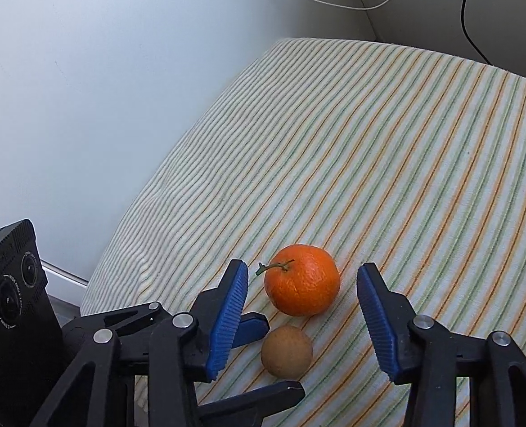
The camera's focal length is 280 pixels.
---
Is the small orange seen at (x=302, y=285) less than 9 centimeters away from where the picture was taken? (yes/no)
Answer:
no
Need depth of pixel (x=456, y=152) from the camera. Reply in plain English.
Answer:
The camera sees pixel (x=456, y=152) at a depth of 12.0 centimeters.
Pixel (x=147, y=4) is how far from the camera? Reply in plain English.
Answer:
Pixel (x=147, y=4) sits 21.0 centimeters from the camera.
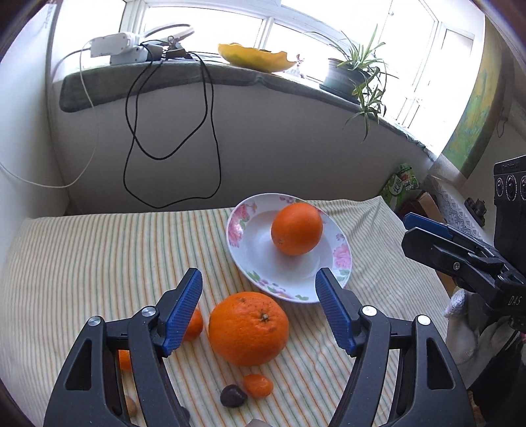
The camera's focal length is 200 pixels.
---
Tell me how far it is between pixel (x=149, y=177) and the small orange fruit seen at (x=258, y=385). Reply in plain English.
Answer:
distance from pixel (x=149, y=177) to the small orange fruit seen at (x=258, y=385) is roughly 46.0 centimeters
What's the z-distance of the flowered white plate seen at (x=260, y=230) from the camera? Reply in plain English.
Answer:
From where the picture was taken, the flowered white plate seen at (x=260, y=230) is about 28.8 centimeters away.
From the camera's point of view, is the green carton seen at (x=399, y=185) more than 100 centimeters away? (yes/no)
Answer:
no
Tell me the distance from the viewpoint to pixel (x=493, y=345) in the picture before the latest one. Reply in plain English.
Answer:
Measured from the camera, pixel (x=493, y=345) in the picture before the latest one is 5.2 centimeters away.
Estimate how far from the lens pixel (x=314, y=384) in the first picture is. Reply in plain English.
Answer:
In camera coordinates, pixel (x=314, y=384) in the first picture has a depth of 11.3 centimeters.
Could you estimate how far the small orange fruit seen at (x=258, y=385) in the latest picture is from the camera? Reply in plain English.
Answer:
The camera sees the small orange fruit seen at (x=258, y=385) in the latest picture at a depth of 13.6 centimeters.
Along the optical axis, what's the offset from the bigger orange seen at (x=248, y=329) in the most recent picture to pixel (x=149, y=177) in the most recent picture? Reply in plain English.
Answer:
Compared with the bigger orange seen at (x=248, y=329) in the most recent picture, pixel (x=149, y=177) in the most recent picture is farther from the lens by 27.9 centimeters.
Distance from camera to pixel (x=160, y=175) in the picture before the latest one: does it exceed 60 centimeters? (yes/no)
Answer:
no
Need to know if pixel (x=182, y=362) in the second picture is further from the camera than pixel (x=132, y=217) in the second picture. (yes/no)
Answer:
no
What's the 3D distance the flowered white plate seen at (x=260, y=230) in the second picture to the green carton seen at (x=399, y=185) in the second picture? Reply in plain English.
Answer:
The actual distance between the flowered white plate seen at (x=260, y=230) in the second picture and the green carton seen at (x=399, y=185) in the second picture is close to 78.6 centimeters.
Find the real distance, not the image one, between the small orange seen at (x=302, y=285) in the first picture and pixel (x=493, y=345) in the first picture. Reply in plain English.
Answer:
A string stretched from the small orange seen at (x=302, y=285) in the first picture to pixel (x=493, y=345) in the first picture would measure 7.9 centimeters.
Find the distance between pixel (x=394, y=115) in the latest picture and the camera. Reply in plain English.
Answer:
The distance from the camera to pixel (x=394, y=115) in the latest picture comes out to 149.7 centimeters.
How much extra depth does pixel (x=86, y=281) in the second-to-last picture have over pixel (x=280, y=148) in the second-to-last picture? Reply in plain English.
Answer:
Relative to pixel (x=280, y=148) in the second-to-last picture, pixel (x=86, y=281) in the second-to-last picture is further back by 10.3 centimeters.
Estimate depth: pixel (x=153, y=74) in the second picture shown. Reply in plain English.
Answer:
Judging by eye, pixel (x=153, y=74) in the second picture shown is 26.3 centimeters from the camera.
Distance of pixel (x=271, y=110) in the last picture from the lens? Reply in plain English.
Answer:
The camera sees pixel (x=271, y=110) in the last picture at a depth of 41.3 centimeters.
